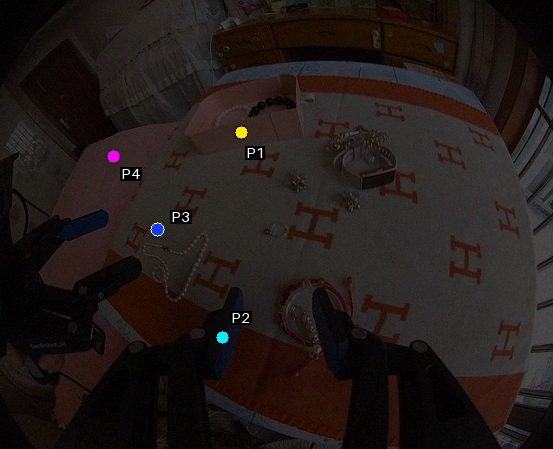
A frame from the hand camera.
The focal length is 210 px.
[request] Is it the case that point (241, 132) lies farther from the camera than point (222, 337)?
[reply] Yep
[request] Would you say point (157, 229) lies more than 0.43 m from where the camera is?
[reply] Nope
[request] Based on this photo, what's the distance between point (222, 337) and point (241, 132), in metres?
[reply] 0.267 m
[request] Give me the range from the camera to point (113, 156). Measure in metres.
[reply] 0.747 m
